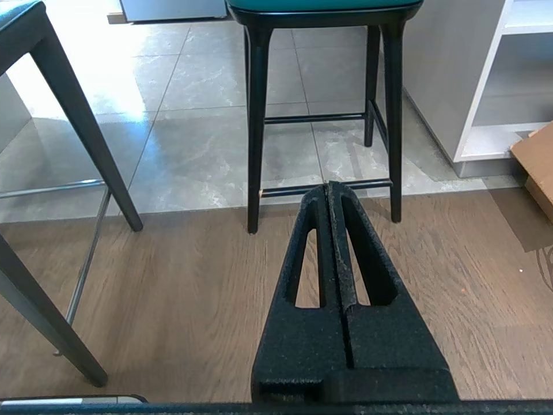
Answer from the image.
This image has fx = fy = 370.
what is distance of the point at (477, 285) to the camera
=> 867 mm.
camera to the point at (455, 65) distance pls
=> 985 mm.
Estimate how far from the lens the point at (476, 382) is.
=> 710 mm.
